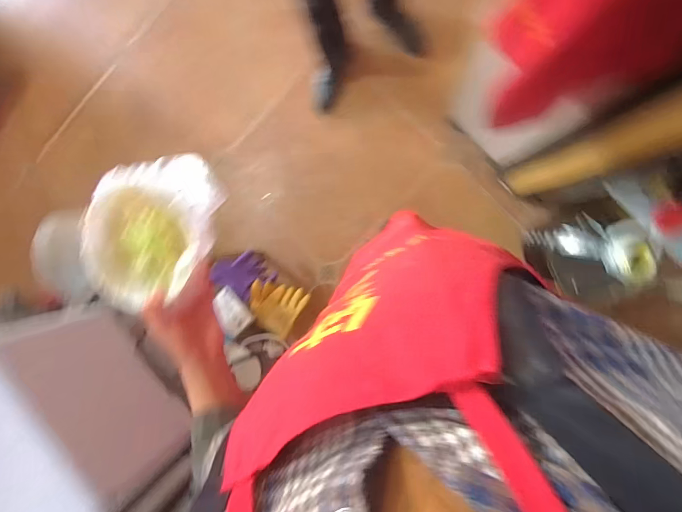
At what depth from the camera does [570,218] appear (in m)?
1.088

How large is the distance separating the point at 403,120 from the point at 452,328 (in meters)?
1.276

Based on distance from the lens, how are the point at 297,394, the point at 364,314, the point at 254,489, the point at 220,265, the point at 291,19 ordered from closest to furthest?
the point at 254,489 → the point at 297,394 → the point at 364,314 → the point at 220,265 → the point at 291,19

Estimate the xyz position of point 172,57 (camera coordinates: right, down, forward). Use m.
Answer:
(-0.710, -0.836, 1.643)

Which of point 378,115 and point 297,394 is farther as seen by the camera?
point 378,115

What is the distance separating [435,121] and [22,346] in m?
1.276

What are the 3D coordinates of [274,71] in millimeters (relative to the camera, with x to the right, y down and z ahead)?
(-297, -819, 1728)

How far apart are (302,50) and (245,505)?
1.797 meters

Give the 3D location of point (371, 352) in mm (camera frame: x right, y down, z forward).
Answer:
(21, 67, 269)

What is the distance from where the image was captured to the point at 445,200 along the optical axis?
1.404 metres

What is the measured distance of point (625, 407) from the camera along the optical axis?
0.213 metres

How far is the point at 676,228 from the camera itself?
899 mm

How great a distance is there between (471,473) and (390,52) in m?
1.382

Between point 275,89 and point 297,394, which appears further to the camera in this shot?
point 275,89

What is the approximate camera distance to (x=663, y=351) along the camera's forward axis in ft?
0.830

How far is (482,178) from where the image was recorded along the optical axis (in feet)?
4.400

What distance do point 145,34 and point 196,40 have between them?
19.9cm

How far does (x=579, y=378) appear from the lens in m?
0.232

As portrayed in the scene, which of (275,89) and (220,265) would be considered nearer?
(220,265)

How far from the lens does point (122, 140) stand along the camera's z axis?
1.571 m

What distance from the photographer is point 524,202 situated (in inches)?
54.03

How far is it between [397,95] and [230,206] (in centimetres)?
75.2

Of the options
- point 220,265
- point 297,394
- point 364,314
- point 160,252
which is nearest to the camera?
point 297,394
